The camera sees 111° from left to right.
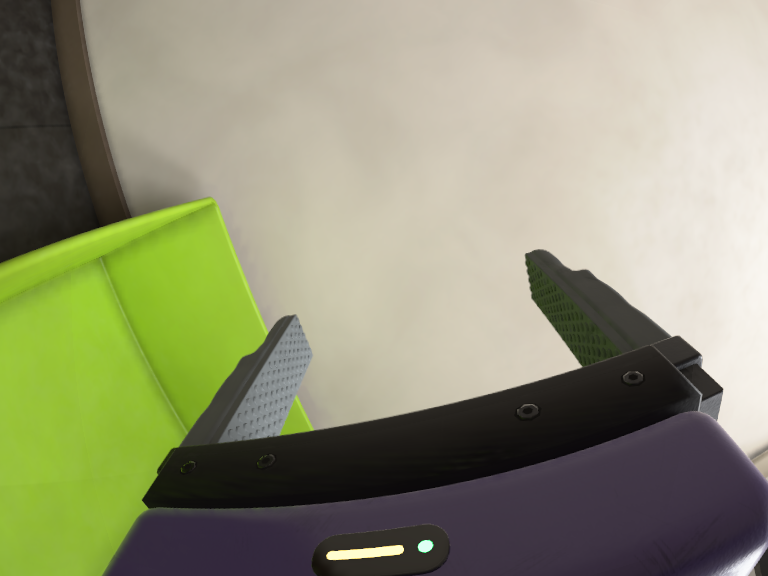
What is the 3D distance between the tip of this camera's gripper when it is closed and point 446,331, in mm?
646

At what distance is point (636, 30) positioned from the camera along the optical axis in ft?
1.91

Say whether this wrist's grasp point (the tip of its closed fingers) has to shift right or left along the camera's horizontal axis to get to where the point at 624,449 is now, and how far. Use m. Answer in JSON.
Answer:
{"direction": "right", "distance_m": 0.021}

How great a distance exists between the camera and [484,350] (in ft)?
2.71

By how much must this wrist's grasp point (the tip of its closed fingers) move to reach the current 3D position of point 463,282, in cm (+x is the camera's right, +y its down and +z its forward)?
(14.4, -2.0, 59.5)

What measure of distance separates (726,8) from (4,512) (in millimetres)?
1731

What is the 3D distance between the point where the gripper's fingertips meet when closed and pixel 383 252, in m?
0.59

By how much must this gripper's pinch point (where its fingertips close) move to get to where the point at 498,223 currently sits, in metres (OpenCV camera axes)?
(0.206, -0.133, 0.553)

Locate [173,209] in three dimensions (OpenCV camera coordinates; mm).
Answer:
(-325, -121, 547)

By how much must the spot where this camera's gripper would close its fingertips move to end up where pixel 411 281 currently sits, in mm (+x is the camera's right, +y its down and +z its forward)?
(40, -22, 600)

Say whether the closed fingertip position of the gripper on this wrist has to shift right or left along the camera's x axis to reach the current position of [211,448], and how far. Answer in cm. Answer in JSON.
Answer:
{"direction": "left", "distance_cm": 5.3}

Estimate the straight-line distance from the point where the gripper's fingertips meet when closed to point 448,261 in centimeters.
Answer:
59.7

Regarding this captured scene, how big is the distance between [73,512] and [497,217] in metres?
0.97

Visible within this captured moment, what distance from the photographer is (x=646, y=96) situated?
629 mm

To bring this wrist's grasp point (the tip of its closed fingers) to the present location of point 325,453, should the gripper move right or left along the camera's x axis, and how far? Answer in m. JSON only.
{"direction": "left", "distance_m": 0.025}

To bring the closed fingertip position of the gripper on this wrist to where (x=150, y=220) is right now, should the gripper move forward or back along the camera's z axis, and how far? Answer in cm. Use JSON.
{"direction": "forward", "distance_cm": 30.3}

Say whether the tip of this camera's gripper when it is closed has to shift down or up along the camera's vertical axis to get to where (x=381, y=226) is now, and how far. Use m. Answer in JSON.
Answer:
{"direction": "up", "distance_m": 0.126}

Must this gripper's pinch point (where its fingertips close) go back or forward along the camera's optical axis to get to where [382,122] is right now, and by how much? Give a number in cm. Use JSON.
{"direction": "forward", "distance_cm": 50.5}

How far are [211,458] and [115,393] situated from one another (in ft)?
2.69

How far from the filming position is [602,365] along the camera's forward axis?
0.07 meters
